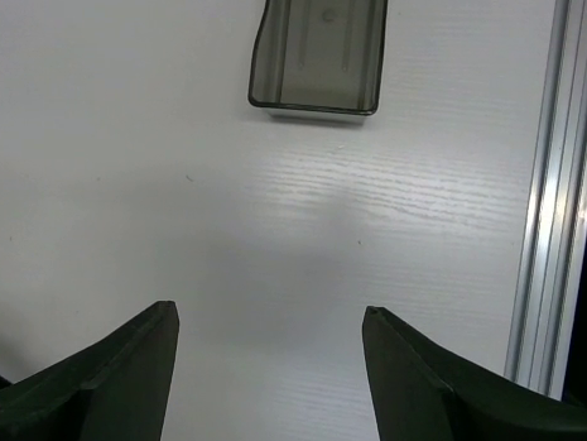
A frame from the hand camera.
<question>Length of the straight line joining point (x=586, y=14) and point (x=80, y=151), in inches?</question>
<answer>15.2</answer>
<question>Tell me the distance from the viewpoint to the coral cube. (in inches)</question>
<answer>not visible</answer>
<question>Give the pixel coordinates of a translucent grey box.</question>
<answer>(x=323, y=25)</answer>
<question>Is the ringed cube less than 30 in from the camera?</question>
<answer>not found</answer>
